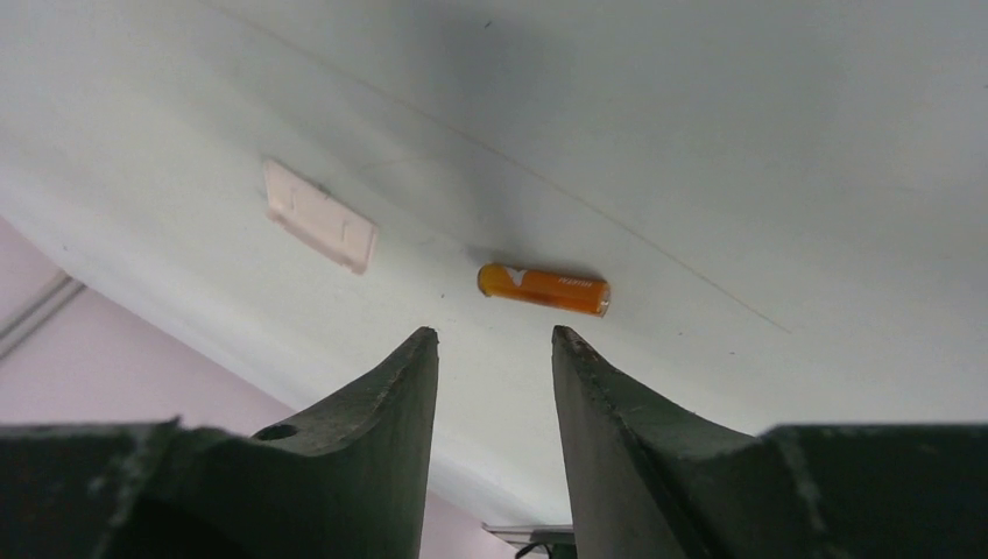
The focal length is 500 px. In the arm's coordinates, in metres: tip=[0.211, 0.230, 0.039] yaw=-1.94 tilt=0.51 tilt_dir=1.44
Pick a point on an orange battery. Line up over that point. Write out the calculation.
Orange battery: at (543, 288)
Where the gripper would land: (524, 291)
Offset right in the image ≈ 0.005 m
Offset up in the image ≈ 0.004 m
Image right, in the arm's axes = (cos(yaw), sin(yaw)) = (cos(-1.94), sin(-1.94)) = (-0.361, -0.933)
Image up, in the arm's axes = (-sin(yaw), cos(yaw)) = (0.933, -0.361)
Move = offset right * image right + offset up * image up = 0.005 * (-0.361, -0.933) + 0.004 * (0.933, -0.361) = (0.002, -0.006) m
Target = tip + move = (0.211, 0.230) + (0.002, -0.006) = (0.213, 0.224) m
Length of the move = sqrt(0.002^2 + (-0.006)^2) = 0.006 m
Lined up already (within 0.02 m)? 0.006 < 0.02, so yes
